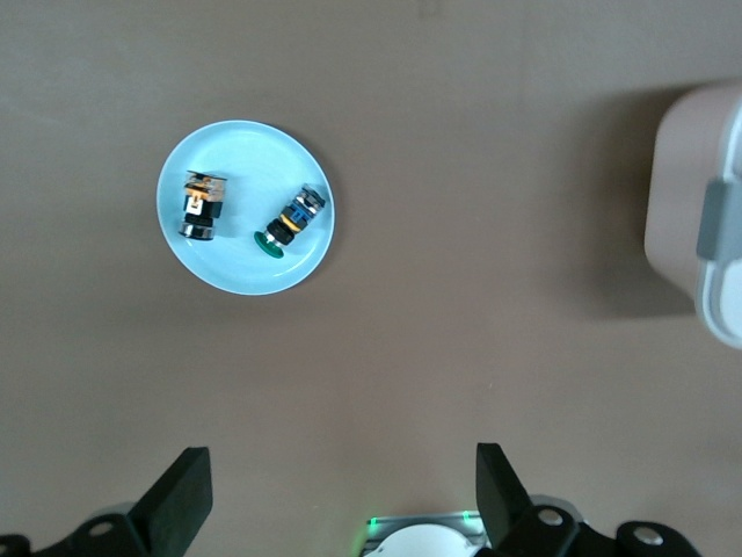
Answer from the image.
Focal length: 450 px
distance gripper fingertips→the light blue plate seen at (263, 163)?
approximately 37.2 centimeters

